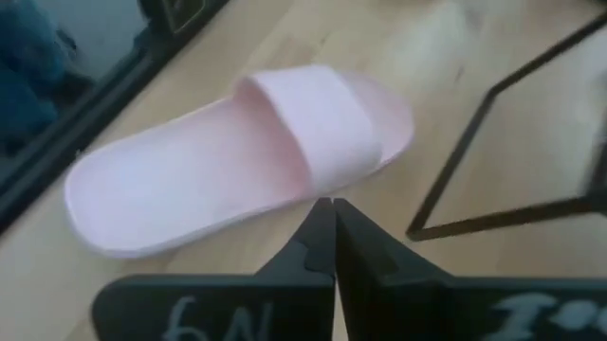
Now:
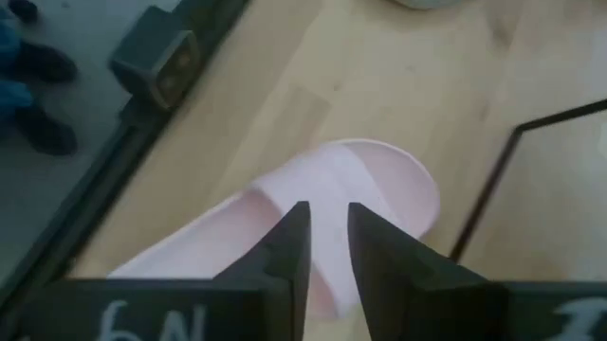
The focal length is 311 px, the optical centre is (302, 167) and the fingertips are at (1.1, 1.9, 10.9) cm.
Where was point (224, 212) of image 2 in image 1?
[215, 110]
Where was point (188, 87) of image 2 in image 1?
[199, 26]
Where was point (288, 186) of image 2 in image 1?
[284, 83]
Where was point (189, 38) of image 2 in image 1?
out of view
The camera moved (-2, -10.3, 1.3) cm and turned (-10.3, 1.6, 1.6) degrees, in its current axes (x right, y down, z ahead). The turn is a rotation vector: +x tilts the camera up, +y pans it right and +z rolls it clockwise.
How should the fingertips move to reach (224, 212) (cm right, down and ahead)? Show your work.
Match in image 1: (215, 110)
Lens distortion: small
Corrected for the turn = (215, 110) rotated by (10.3, -1.6, -1.6) degrees = (198, 52)
Disparity in y = 52 − 212 = -160 px
Pixels from centre = 52 − 167 = -115 px
Depth = (focal length × move down − pixels from centre × move ahead) / disparity = (311 × (-10.3) − (-115) × 1.3) / (-160) = (-3203.3 − (-149.5)) / (-160) = -3053.8 / (-160) = 19.1 cm
Right of the camera = (x − centre x) × depth / focal length = (224 − 302) × 19.1 / 311 = -4.8 cm
Down from the camera = (y − centre y) × depth / focal length = (212 − 167) × 19.1 / 311 = 2.8 cm
Offset = (right, down, depth) − fingertips = (-4.8, 2.8, 19.1) − (1.1, 1.9, 10.9) = (-5.9, 0.9, 8.2) cm
Would the fingertips close on that exact spot? no
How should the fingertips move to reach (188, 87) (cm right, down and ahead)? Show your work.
Match in image 1: (199, 26)
Lens distortion: small
Corrected for the turn = (199, 26) rotated by (10.3, -1.6, -1.6) degrees = (172, -47)
Disparity in y = -47 − 87 = -134 px
Pixels from centre = -47 − 167 = -214 px
Depth = (focal length × move down − pixels from centre × move ahead) / disparity = (311 × (-10.3) − (-214) × 1.3) / (-134) = (-3203.3 − (-278.2)) / (-134) = -2925.1 / (-134) = 21.8 cm
Right of the camera = (x − centre x) × depth / focal length = (188 − 302) × 21.8 / 311 = -8.0 cm
Down from the camera = (y − centre y) × depth / focal length = (87 − 167) × 21.8 / 311 = -5.6 cm
Offset = (right, down, depth) − fingertips = (-8.0, -5.6, 21.8) − (1.1, 1.9, 10.9) = (-9.1, -7.5, 10.9) cm
Would the fingertips close on that exact spot? no
